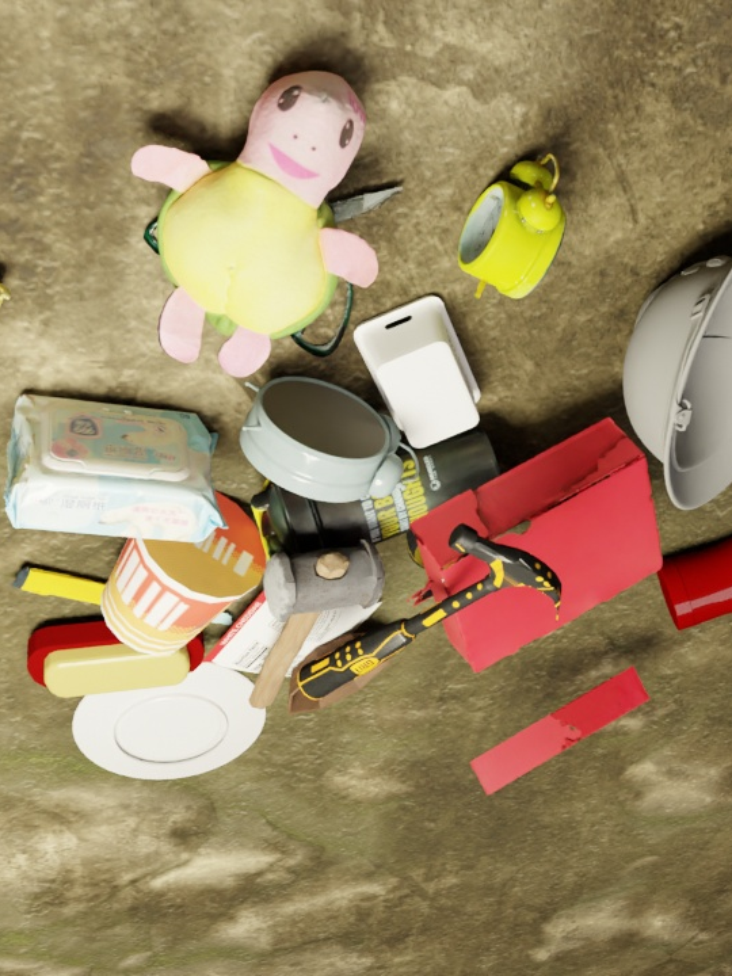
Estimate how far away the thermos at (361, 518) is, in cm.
112.7
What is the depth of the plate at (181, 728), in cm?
135.7
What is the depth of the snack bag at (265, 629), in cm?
126.6
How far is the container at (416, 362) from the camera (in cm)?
107.0
